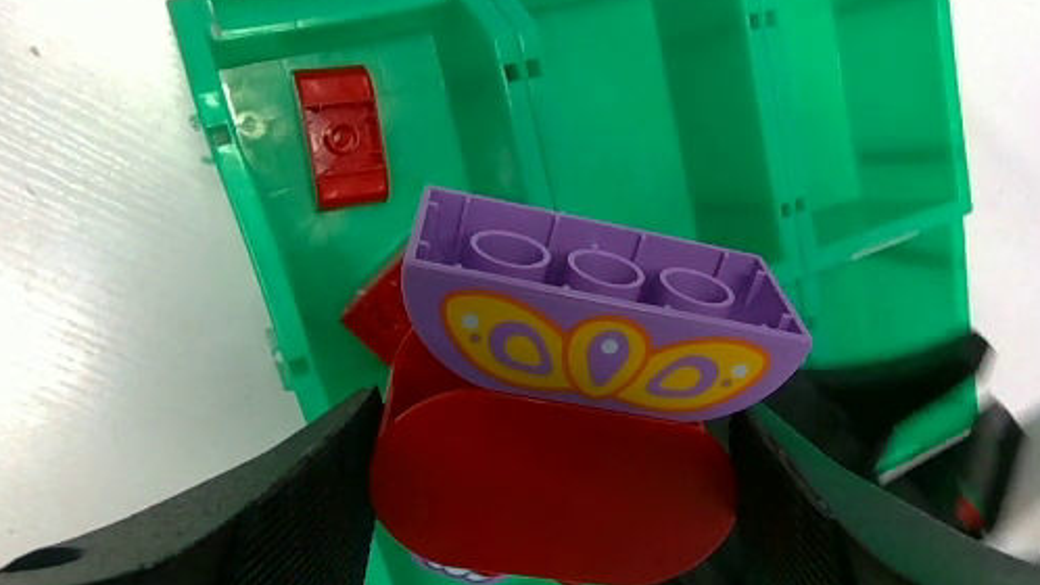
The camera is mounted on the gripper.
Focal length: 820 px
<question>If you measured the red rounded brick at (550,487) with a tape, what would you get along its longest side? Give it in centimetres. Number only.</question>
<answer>6.3</answer>
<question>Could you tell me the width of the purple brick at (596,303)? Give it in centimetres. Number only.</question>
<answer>3.0</answer>
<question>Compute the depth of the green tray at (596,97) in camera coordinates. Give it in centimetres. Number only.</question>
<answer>42.6</answer>
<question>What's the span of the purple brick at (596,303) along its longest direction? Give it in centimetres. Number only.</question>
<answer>6.1</answer>
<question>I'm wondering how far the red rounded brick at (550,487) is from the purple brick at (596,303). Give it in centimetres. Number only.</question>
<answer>4.0</answer>
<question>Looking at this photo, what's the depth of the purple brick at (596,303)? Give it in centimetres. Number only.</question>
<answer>11.2</answer>
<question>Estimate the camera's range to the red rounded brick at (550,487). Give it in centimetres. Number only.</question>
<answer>13.7</answer>
